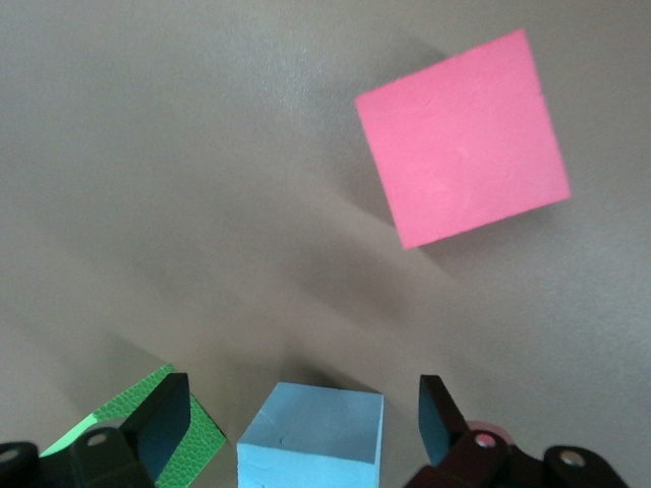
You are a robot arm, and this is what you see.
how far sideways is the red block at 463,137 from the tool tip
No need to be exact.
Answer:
right by 6 cm
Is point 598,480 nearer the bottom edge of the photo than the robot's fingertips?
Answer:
yes
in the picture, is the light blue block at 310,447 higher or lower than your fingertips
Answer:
lower
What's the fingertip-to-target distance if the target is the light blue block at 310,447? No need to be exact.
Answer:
~3 cm
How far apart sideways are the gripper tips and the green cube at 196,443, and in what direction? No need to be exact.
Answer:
left by 6 cm
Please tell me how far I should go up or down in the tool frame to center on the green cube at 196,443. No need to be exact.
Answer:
down by 5 cm
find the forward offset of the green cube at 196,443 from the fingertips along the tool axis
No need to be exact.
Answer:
~5 cm
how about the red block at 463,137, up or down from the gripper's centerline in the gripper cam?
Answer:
up
